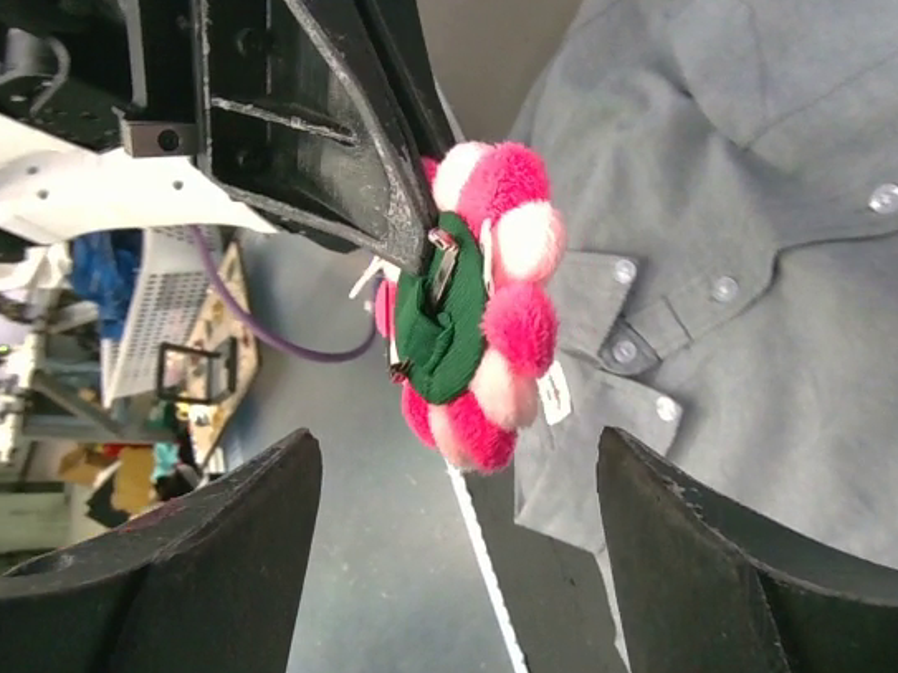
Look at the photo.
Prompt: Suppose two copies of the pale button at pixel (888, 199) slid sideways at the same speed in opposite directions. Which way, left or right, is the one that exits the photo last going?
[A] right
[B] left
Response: [B]

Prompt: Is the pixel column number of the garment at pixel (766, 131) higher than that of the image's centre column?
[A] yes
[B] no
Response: [A]

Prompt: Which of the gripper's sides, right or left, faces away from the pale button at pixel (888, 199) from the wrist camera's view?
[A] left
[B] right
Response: [A]

